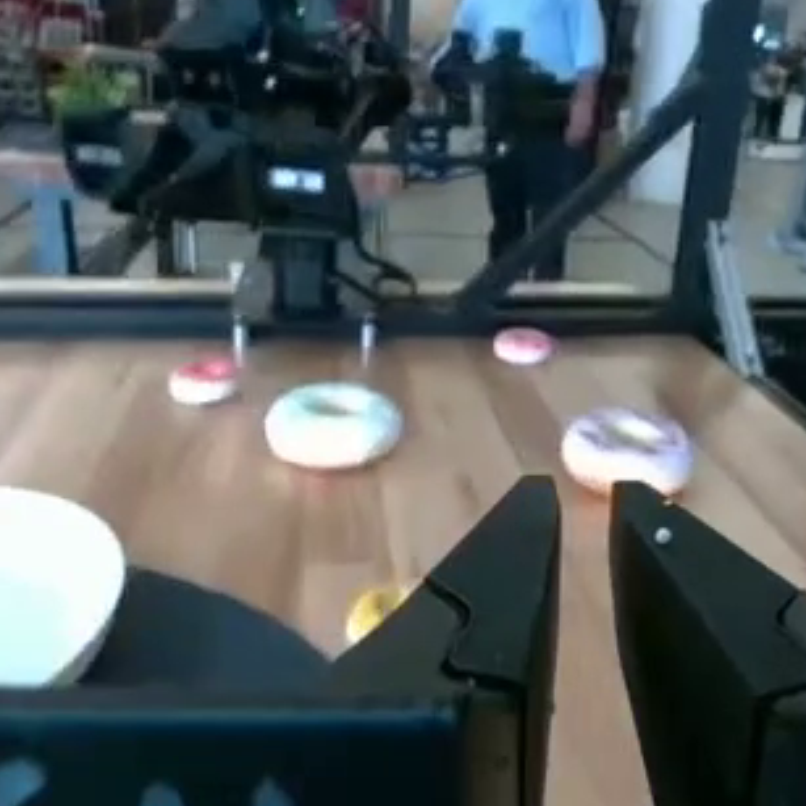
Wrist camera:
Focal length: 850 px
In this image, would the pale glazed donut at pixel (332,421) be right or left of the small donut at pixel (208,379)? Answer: Right
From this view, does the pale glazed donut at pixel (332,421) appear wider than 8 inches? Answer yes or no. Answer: No
